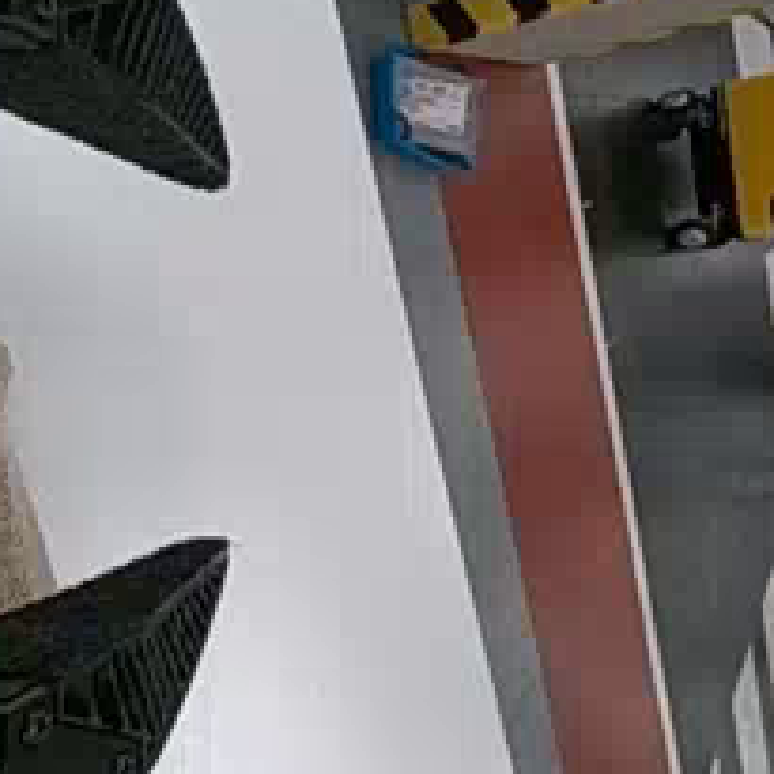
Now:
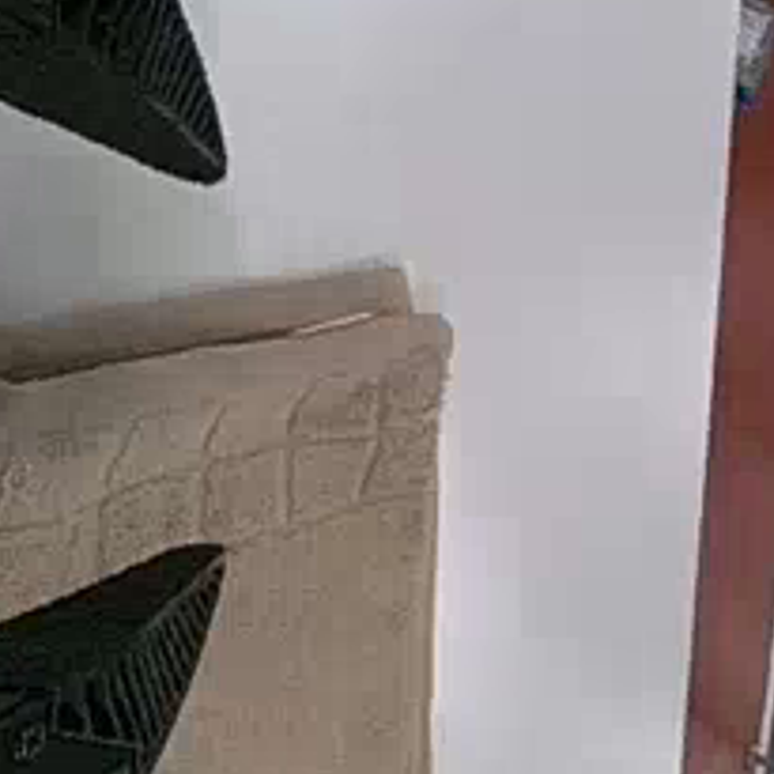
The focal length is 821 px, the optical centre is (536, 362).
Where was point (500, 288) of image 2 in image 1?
[83, 312]
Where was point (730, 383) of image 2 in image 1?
[536, 440]
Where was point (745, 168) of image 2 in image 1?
[490, 232]
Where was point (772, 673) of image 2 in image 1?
[663, 715]
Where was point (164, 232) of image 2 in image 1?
out of view
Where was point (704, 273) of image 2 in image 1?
[371, 275]
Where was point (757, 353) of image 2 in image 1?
[553, 405]
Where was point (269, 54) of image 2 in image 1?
out of view
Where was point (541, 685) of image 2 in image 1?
out of view
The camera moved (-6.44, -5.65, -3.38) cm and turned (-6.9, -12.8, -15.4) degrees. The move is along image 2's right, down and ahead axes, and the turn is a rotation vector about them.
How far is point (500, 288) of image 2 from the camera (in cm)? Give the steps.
Match in image 1: (83, 312)
Lens distortion: small
Corrected for the turn = (83, 312) rotated by (6.9, 12.8, 15.4) degrees = (330, 133)
Shift in x = 330 - 500 = -170 px
Pixels from centre = 330 - 536 = -206 px
Depth = (focal length · move right - pixels from centre · move ahead) / shift = (821 · (-6.44) - (-206) · (-3.38)) / (-170) = (-5287.24 - 696.28) / (-170) = -5983.52 / (-170) = 35.2 cm
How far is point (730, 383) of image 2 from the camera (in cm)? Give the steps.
Match in image 1: (536, 440)
Lens distortion: small
Corrected for the turn = (536, 440) rotated by (6.9, 12.8, 15.4) degrees = (712, 364)
Shift in y = 364 - 383 = -19 px
Pixels from centre = 364 - 362 = 2 px
Depth = (focal length · move down - pixels from centre · move ahead) / shift = (821 · (-5.65) - 2 · (-3.38)) / (-19) = (-4638.65 - (-6.76)) / (-19) = -4631.89 / (-19) = 243.8 cm
